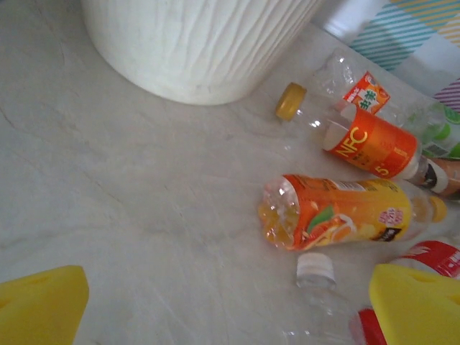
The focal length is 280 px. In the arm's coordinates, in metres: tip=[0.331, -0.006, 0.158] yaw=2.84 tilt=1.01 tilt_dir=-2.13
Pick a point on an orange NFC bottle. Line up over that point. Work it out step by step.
Orange NFC bottle: pixel (374, 144)
Where the gripper would land: (157, 307)
Offset right in the picture ≈ 0.196 m
Offset up in the picture ≈ 0.153 m
Picture right, in the arm's axes = (cos(yaw), sin(yaw)) = (cos(2.84), sin(2.84)) = (-0.955, 0.297)
Picture up, in the arm's axes = (-sin(yaw), cos(yaw)) = (-0.297, -0.955)
Move = offset right * picture right + offset up * picture up = 0.196 * (-0.955, 0.297) + 0.153 * (-0.297, -0.955) = (-0.233, -0.088) m
New position = tip + move = (0.331, -0.006) + (-0.233, -0.088) = (0.098, -0.094) m
Distance to move = sqrt((-0.233)^2 + (-0.088)^2) = 0.249 m
Lined up before moving (within 0.02 m)? 0.249 >= 0.02, so no
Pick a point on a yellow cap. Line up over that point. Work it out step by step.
Yellow cap: pixel (290, 100)
Where the gripper would land: (157, 307)
Offset right in the picture ≈ 0.109 m
Offset up in the picture ≈ 0.195 m
Picture right, in the arm's axes = (cos(yaw), sin(yaw)) = (cos(2.84), sin(2.84)) = (-0.955, 0.297)
Picture up, in the arm's axes = (-sin(yaw), cos(yaw)) = (-0.297, -0.955)
Move = offset right * picture right + offset up * picture up = 0.109 * (-0.955, 0.297) + 0.195 * (-0.297, -0.955) = (-0.162, -0.154) m
New position = tip + move = (0.331, -0.006) + (-0.162, -0.154) = (0.169, -0.160) m
Distance to move = sqrt((-0.162)^2 + (-0.154)^2) = 0.224 m
Lined up before moving (within 0.02 m)? 0.224 >= 0.02, so no
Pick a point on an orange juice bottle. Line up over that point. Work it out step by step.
Orange juice bottle: pixel (338, 213)
Where the gripper would land: (157, 307)
Offset right in the picture ≈ 0.125 m
Offset up in the picture ≈ 0.066 m
Picture right, in the arm's axes = (cos(yaw), sin(yaw)) = (cos(2.84), sin(2.84)) = (-0.955, 0.297)
Picture up, in the arm's axes = (-sin(yaw), cos(yaw)) = (-0.297, -0.955)
Move = offset right * picture right + offset up * picture up = 0.125 * (-0.955, 0.297) + 0.066 * (-0.297, -0.955) = (-0.139, -0.026) m
New position = tip + move = (0.331, -0.006) + (-0.139, -0.026) = (0.192, -0.032) m
Distance to move = sqrt((-0.139)^2 + (-0.026)^2) = 0.141 m
Lined up before moving (within 0.02 m)? 0.141 >= 0.02, so no
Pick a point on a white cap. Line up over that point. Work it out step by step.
White cap: pixel (316, 269)
Where the gripper would land: (157, 307)
Offset right in the picture ≈ 0.123 m
Offset up in the picture ≈ 0.029 m
Picture right, in the arm's axes = (cos(yaw), sin(yaw)) = (cos(2.84), sin(2.84)) = (-0.955, 0.297)
Picture up, in the arm's axes = (-sin(yaw), cos(yaw)) = (-0.297, -0.955)
Move = offset right * picture right + offset up * picture up = 0.123 * (-0.955, 0.297) + 0.029 * (-0.297, -0.955) = (-0.126, 0.009) m
New position = tip + move = (0.331, -0.006) + (-0.126, 0.009) = (0.205, 0.003) m
Distance to move = sqrt((-0.126)^2 + 0.009^2) = 0.126 m
Lined up before moving (within 0.02 m)? 0.126 >= 0.02, so no
